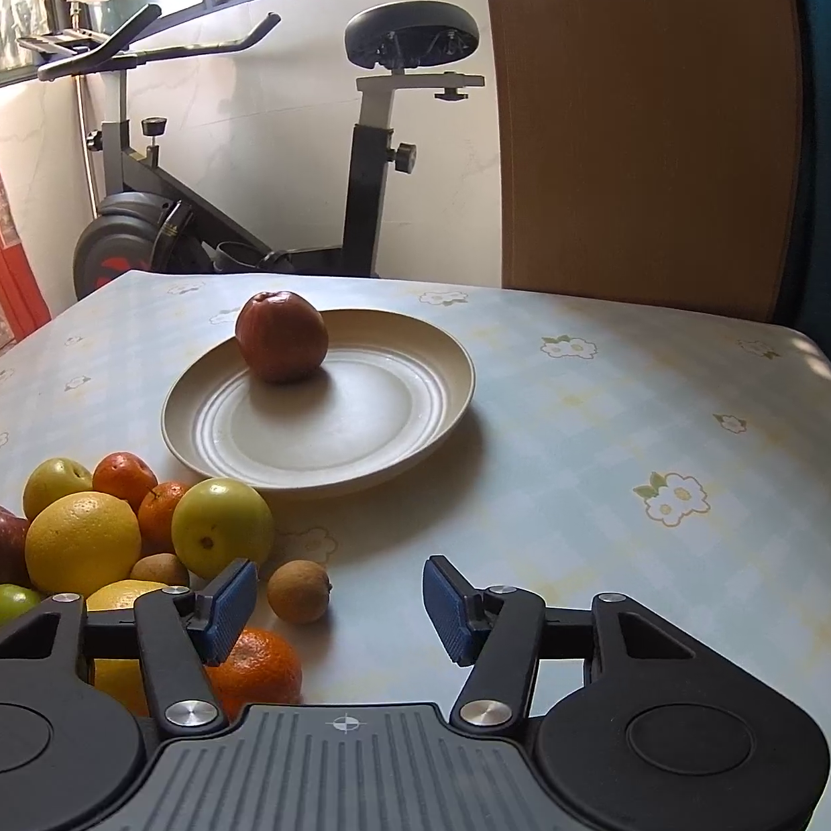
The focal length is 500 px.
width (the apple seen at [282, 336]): 2.4in
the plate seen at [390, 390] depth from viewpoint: 12.8in
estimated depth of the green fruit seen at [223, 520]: 8.2in
